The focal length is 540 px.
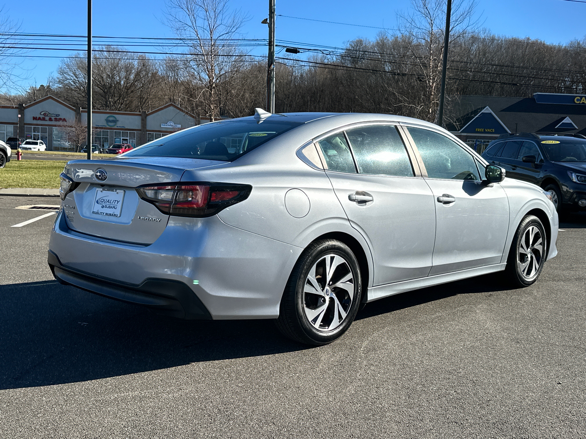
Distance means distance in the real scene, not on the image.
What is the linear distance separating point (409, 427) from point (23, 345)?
2.57 m

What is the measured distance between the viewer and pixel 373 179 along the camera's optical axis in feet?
13.3

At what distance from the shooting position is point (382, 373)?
3.36 m

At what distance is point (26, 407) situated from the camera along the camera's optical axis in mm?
2773

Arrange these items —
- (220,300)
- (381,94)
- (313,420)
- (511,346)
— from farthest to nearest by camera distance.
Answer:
(381,94)
(511,346)
(220,300)
(313,420)

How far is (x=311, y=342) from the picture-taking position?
12.1ft

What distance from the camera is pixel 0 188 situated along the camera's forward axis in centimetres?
1386

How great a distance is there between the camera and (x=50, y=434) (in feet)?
8.25

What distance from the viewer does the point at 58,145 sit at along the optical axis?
71.6m

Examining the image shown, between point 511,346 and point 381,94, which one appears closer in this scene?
point 511,346

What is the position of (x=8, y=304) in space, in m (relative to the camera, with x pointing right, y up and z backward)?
(-2.37, -0.71, -4.51)

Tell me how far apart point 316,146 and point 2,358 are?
2.47m

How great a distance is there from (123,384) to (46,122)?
76.0m

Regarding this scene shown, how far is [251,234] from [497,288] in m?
3.44

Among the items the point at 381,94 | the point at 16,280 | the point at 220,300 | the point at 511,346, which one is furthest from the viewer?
the point at 381,94

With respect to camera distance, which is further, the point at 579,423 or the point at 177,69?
the point at 177,69

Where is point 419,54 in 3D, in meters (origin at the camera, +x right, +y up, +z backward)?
(10.10, 13.23, -43.28)

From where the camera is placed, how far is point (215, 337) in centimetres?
392

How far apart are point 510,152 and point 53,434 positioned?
40.3ft

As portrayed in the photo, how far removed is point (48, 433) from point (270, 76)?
72.0 ft

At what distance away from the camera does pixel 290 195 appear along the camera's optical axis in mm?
3469

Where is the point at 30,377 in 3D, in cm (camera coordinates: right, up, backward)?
(-151, -91, -312)

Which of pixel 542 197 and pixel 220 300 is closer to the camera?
pixel 220 300
